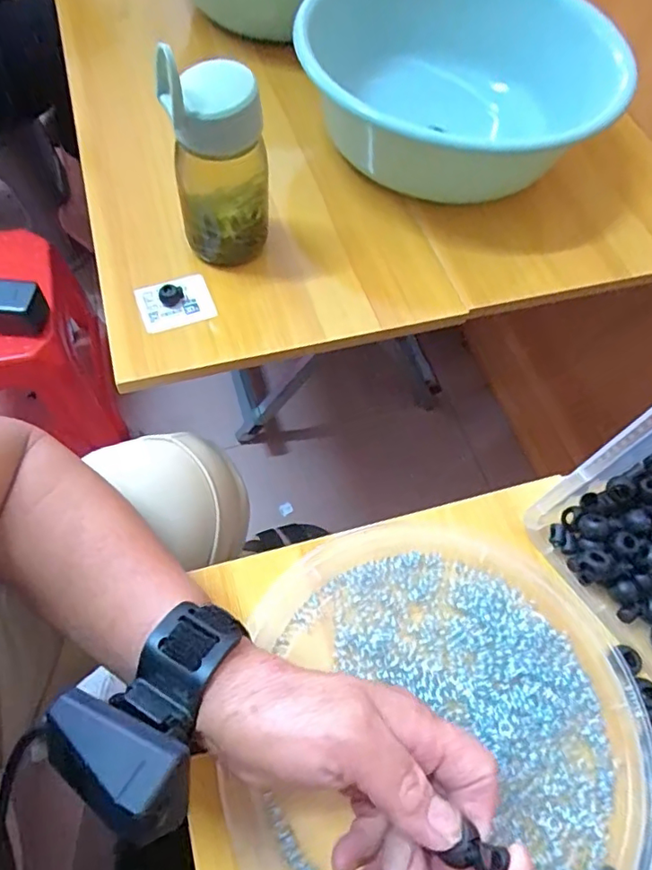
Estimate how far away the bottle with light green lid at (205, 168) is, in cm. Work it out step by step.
Opposite edges: (168, 45), (213, 266)
Physical size ≈ 17.5 cm
Size in the image = √((213 - 168)² + (266 - 45)²) = 226 px
Focal length ≈ 550 px
Depth = focal length × physical size / size in the image = 550 × 17.5 / 226 = 42.6 cm
